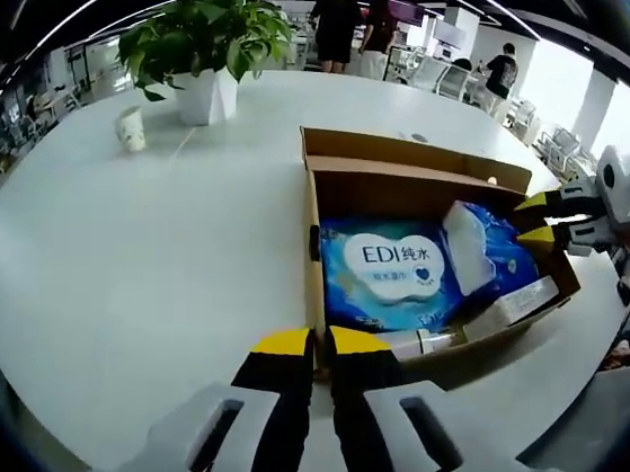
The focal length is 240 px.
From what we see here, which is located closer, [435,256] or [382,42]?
[435,256]

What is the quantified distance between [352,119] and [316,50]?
8.645 feet

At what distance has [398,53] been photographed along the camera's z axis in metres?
2.937

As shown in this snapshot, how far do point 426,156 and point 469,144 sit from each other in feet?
0.997

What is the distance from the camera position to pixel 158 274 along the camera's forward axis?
0.215 metres

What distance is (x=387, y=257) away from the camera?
0.707 feet

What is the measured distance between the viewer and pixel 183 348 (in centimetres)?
17.2

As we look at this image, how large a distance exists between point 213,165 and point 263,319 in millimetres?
260

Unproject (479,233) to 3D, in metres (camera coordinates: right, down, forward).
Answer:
(0.156, 0.000, 0.187)

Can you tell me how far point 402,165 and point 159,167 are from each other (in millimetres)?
408

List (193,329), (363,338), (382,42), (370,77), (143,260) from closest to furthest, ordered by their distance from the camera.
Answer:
(363,338)
(193,329)
(143,260)
(382,42)
(370,77)

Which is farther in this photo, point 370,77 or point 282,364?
point 370,77

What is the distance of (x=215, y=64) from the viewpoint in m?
0.323

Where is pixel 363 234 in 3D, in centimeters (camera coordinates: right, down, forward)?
(4.7, -0.1, 23.0)

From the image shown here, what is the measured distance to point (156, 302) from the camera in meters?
0.195

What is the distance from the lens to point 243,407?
0.052 metres

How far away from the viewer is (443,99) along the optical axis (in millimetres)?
819

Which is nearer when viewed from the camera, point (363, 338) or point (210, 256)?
point (363, 338)

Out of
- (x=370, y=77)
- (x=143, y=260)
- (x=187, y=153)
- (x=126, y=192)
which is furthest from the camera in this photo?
(x=370, y=77)

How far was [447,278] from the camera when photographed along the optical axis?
218mm

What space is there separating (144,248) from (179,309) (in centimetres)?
9.9

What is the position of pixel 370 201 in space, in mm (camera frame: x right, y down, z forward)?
(54, -34, 225)

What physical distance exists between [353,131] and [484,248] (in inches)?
14.39
